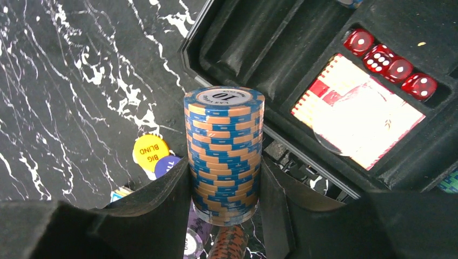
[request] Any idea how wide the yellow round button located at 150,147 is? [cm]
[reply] The true width of the yellow round button located at 150,147 is 3.8 cm.
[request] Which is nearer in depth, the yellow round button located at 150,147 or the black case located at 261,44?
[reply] Checking the yellow round button located at 150,147 against the black case located at 261,44, the one with less depth is the black case.
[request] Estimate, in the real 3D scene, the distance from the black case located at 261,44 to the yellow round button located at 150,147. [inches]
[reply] The black case located at 261,44 and the yellow round button located at 150,147 are 7.1 in apart.
